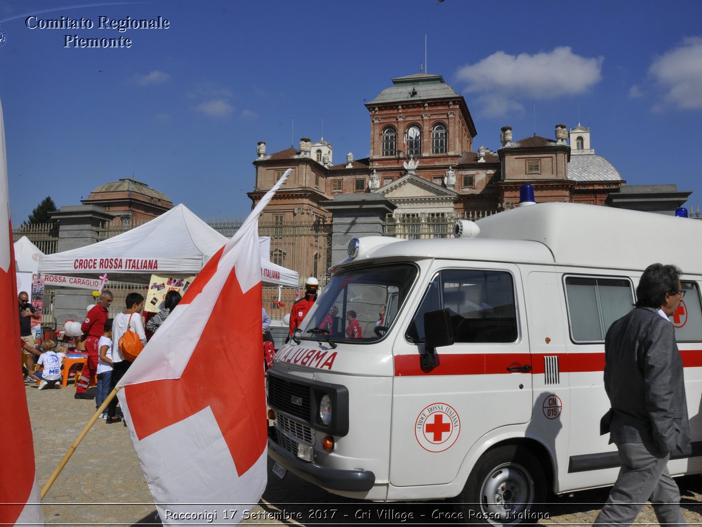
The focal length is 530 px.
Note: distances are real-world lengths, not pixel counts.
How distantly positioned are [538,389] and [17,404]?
3.54 meters

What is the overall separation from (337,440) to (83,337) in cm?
871

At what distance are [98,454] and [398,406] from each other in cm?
436

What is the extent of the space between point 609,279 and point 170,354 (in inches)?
150

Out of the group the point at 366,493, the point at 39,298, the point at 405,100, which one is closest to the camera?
the point at 366,493

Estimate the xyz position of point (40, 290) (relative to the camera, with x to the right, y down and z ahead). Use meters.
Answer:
(-9.02, 0.77, 15.65)

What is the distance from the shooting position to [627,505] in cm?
327

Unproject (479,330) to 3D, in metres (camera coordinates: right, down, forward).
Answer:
(1.02, 0.53, 4.23)

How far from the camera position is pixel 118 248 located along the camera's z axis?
10139 millimetres

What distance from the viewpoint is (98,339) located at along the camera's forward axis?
391 inches

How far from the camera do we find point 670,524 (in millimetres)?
3453

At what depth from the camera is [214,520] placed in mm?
2887

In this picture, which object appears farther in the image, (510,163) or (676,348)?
(510,163)

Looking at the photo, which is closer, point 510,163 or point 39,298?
point 39,298

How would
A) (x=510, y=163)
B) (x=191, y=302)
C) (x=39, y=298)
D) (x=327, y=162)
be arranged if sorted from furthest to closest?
(x=327, y=162) > (x=510, y=163) > (x=39, y=298) > (x=191, y=302)

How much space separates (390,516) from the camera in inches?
179

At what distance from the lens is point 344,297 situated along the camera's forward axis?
4.77 metres

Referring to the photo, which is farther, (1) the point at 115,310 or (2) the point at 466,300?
(1) the point at 115,310

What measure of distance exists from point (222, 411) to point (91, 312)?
7.97 metres

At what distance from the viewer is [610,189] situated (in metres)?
52.8

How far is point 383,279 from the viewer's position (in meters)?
4.52

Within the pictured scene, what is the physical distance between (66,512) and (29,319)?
803 cm

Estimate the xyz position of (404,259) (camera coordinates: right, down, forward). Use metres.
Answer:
(0.43, -0.03, 4.35)
